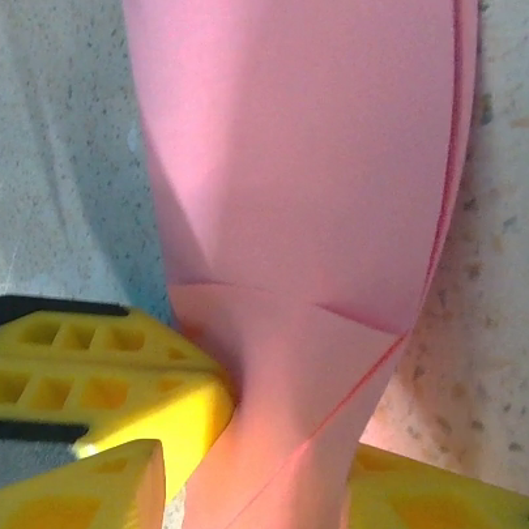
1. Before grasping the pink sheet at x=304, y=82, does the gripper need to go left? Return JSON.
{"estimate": false}
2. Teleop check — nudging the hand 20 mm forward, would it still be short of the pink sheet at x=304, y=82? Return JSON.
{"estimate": true}
